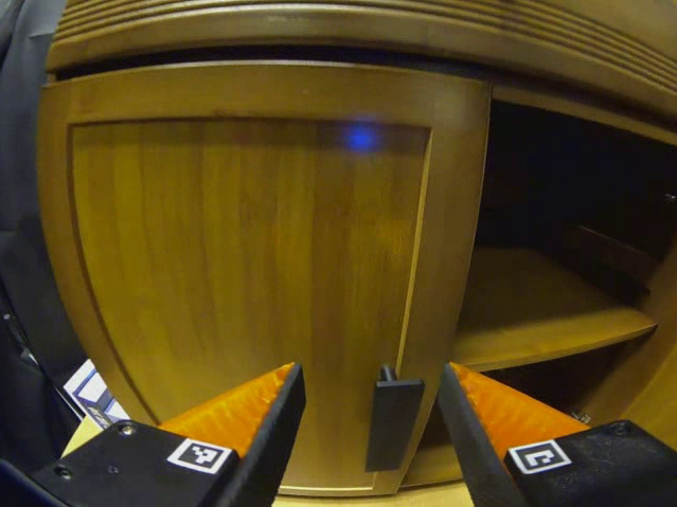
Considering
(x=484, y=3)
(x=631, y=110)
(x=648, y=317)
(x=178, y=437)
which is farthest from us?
(x=648, y=317)

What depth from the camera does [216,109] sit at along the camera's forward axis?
131mm

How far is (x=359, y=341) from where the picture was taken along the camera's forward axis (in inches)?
7.86

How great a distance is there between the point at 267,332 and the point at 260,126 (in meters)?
0.13

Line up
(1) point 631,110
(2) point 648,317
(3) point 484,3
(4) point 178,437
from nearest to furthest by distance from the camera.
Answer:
1. (4) point 178,437
2. (3) point 484,3
3. (1) point 631,110
4. (2) point 648,317

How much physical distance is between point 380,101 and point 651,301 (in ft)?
1.15

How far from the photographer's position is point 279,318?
0.19 metres

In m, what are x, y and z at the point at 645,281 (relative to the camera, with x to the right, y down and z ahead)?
(0.318, 0.046, 0.247)

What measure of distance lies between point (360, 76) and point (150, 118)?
10.0cm

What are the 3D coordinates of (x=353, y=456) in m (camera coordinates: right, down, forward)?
(0.007, 0.222, 0.270)

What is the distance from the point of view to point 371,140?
0.466ft

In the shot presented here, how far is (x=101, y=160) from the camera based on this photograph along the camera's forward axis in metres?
0.14

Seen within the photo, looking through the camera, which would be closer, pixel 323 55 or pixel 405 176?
pixel 323 55

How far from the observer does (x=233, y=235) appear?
0.540 feet

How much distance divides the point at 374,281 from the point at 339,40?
135 mm

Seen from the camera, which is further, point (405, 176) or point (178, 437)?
point (405, 176)

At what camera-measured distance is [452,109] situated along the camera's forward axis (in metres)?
0.13

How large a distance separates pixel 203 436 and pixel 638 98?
272 mm

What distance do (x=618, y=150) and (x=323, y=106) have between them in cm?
34.8

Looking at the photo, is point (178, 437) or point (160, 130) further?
point (160, 130)

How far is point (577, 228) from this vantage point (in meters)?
0.36

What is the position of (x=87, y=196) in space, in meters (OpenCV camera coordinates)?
(-0.143, -0.030, 0.151)

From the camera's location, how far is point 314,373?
212mm
